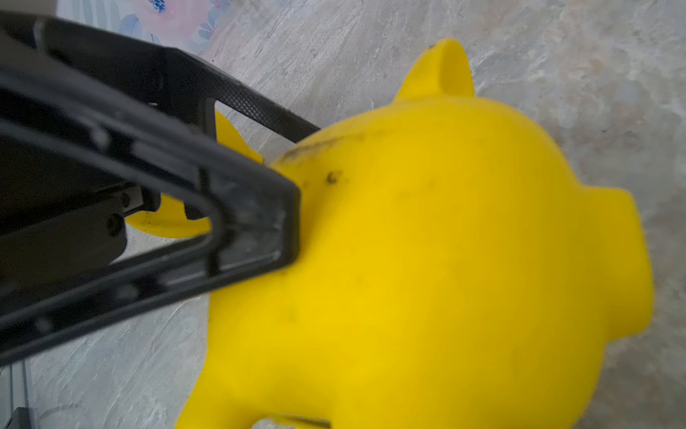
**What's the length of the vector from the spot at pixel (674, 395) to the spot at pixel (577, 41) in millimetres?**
~156 mm.

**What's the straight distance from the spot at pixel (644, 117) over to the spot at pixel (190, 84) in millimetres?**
~188 mm.

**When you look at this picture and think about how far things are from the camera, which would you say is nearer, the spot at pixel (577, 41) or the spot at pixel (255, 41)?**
The spot at pixel (577, 41).

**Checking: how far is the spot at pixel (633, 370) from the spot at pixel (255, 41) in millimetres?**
~523 mm.

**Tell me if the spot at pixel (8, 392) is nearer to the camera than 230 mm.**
No.

